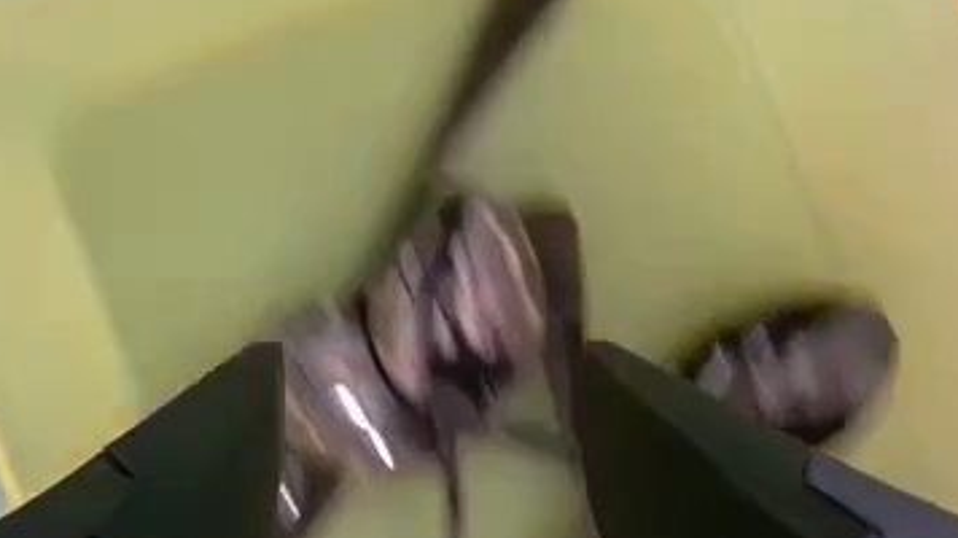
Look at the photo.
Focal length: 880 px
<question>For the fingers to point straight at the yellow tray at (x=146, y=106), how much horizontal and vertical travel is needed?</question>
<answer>Left: 6.3 centimetres; up: 1.3 centimetres.</answer>
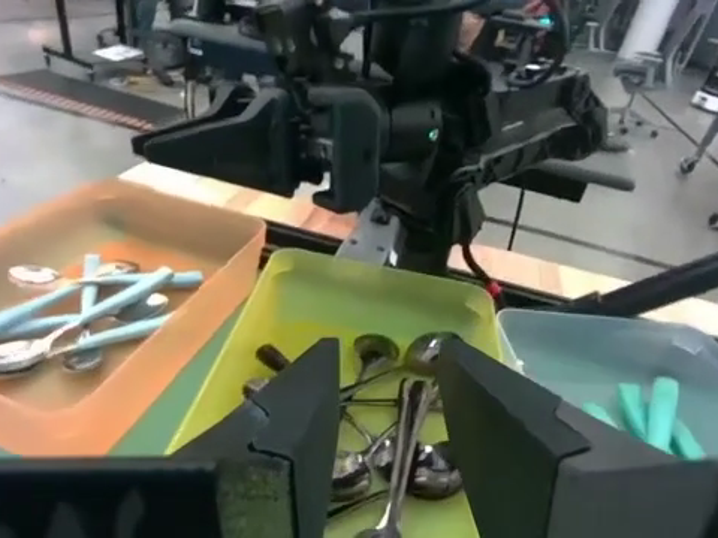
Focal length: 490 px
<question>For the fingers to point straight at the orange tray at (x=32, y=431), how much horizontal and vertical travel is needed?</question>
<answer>Left: 18.3 centimetres; down: 11.5 centimetres.</answer>
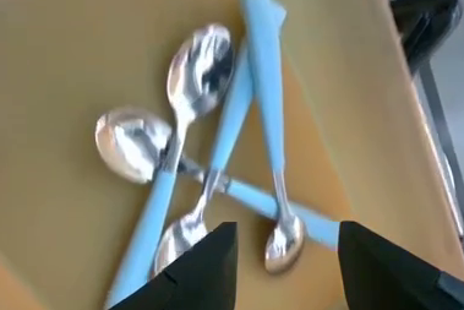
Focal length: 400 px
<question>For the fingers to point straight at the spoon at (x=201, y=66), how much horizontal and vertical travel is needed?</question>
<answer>Left: 3.7 centimetres; up: 3.9 centimetres.</answer>
